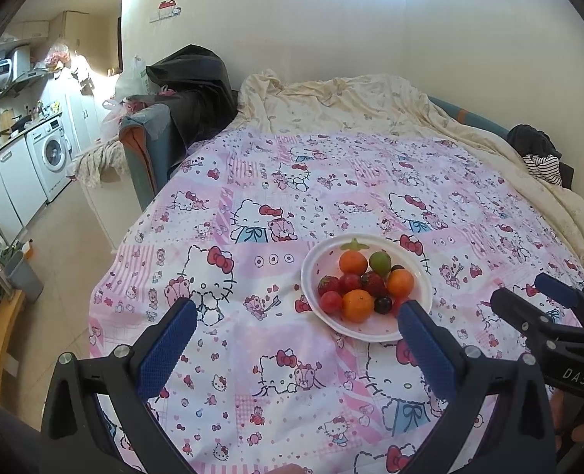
<question>Which is the far one, the green fruit seen at (380,261) or the pink cat-print blanket seen at (256,370)?</question>
<answer>The green fruit.</answer>
<question>The black bag seen at (198,85) vs the dark grape seen at (382,305): how much deeper into the scene is the first?</question>
<answer>59.1 centimeters.</answer>
<question>Depth estimate for the white plate seen at (308,270), please.</question>
<answer>34.1 centimeters.</answer>
